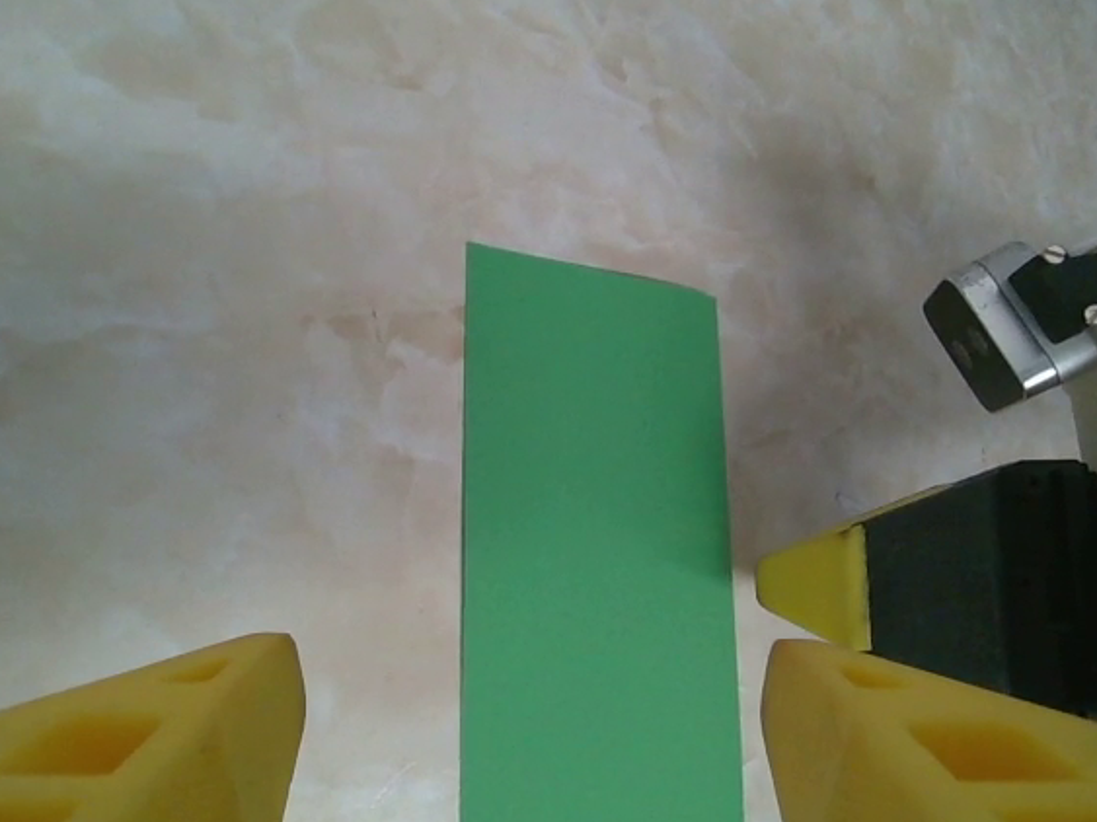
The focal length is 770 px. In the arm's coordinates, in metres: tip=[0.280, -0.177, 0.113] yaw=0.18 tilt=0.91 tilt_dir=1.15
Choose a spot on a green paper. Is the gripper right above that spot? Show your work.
Green paper: at (599, 602)
Going straight down, the gripper lands at: (271, 637)
Gap right in the picture ≈ 0.095 m
Gap up in the picture ≈ 0.008 m
Picture right, in the arm's axes = (cos(yaw), sin(yaw)) = (cos(0.18), sin(0.18)) = (0.984, 0.179)
Picture up, in the arm's axes = (-sin(yaw), cos(yaw)) = (-0.179, 0.984)
Move = gap right × picture right + gap up × picture up = 0.095 × (0.984, 0.179) + 0.008 × (-0.179, 0.984) = (0.092, 0.025) m
Goal = tip + move = (0.280, -0.177) + (0.092, 0.025) = (0.372, -0.152) m
Length of the move = √(0.092² + 0.025²) = 0.095 m
Lined up (within 0.02 m)? 0.095 ≥ 0.02, so no
